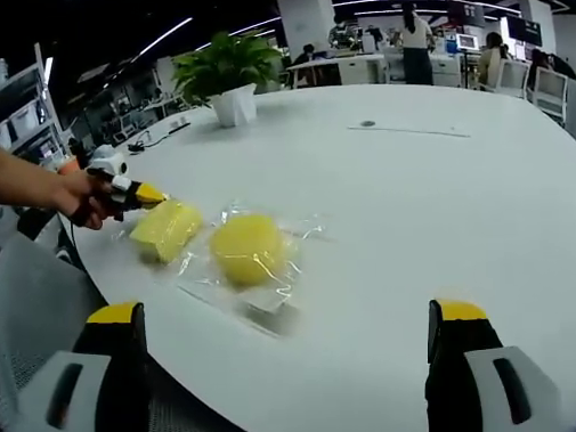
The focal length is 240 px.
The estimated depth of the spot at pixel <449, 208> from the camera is 26 centimetres.
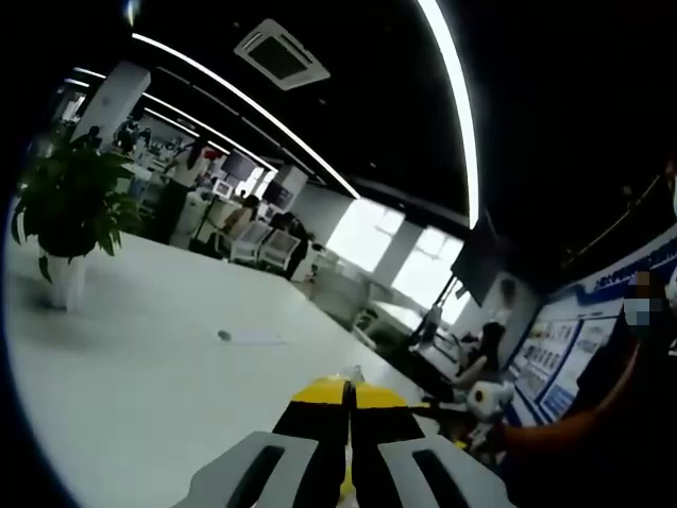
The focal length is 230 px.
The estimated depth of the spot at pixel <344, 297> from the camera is 176 centimetres.
